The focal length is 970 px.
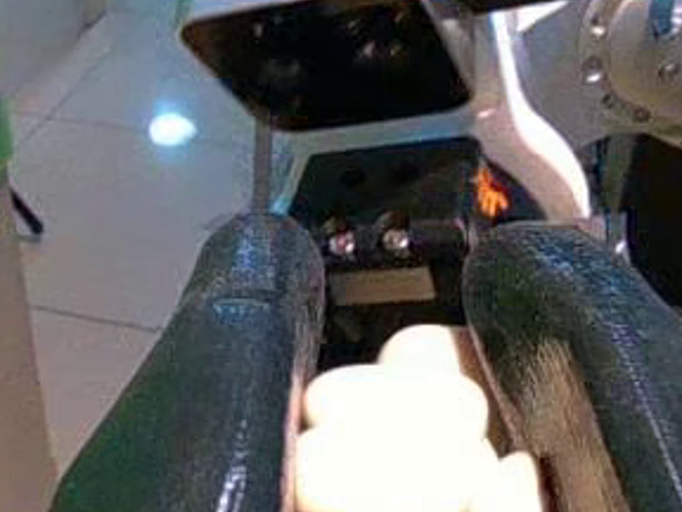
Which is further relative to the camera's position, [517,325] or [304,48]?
[304,48]

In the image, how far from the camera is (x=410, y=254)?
15.7 cm

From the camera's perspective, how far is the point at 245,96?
160mm

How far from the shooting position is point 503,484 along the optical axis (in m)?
0.081

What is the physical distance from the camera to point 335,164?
0.582 feet

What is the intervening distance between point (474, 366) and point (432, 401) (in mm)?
18

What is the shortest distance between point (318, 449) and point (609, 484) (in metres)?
0.025

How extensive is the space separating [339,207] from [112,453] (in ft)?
0.331

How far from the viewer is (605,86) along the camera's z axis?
0.264 m

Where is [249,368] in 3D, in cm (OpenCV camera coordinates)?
(-0.7, 0.9, 7.6)

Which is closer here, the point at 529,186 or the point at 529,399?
the point at 529,399

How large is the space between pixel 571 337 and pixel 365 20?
0.075 meters

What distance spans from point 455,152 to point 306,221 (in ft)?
0.095

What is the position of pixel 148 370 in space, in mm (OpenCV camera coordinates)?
(-16, 9, 79)

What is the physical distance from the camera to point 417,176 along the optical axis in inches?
6.61

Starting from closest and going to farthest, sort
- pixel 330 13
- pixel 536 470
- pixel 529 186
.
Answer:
pixel 536 470 < pixel 330 13 < pixel 529 186

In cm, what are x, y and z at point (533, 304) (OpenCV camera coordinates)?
(1.7, 0.4, 8.7)

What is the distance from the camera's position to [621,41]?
0.253 meters

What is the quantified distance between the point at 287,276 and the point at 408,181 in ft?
0.260

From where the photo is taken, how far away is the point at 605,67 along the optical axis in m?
0.260

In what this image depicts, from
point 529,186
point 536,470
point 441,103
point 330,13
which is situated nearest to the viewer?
point 536,470

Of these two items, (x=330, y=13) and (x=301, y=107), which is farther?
(x=301, y=107)

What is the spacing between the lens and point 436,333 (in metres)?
0.108
